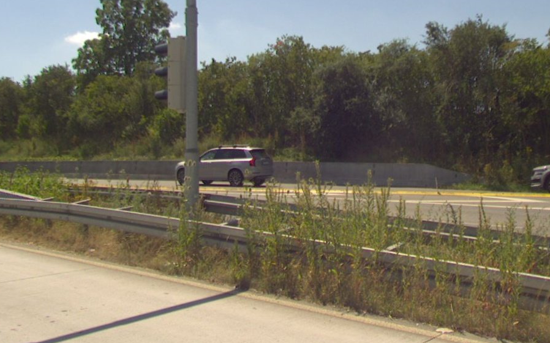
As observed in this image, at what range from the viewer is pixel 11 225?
12786mm

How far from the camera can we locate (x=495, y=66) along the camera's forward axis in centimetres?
2791

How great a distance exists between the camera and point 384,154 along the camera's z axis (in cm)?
3048

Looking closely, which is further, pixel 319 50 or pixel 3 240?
pixel 319 50

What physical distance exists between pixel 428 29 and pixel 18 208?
72.7ft

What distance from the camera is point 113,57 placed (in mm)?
46659

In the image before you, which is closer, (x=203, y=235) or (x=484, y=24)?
(x=203, y=235)

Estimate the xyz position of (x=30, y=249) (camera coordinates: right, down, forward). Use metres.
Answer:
(-4.04, 1.24, 10.40)

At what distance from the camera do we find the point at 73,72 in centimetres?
4821

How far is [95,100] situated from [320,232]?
3818 centimetres

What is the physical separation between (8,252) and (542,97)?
2510 cm

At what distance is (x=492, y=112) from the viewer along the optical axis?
95.6 feet

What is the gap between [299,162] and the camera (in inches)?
1235

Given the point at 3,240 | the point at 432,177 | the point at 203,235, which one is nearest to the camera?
the point at 203,235

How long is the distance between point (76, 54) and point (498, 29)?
99.1 feet

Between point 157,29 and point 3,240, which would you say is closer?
point 3,240

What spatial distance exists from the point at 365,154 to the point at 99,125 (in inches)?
742

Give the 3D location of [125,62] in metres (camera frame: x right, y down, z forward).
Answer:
(-11.34, -8.13, 46.85)

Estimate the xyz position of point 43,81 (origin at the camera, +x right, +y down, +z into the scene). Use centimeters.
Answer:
(-1726, -663, 4651)

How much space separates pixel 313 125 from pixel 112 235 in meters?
20.9

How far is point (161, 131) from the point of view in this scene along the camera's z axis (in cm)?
3812

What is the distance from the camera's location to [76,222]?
34.7 ft

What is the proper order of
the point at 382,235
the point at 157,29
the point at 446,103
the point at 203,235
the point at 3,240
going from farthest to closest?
the point at 157,29 → the point at 446,103 → the point at 3,240 → the point at 203,235 → the point at 382,235
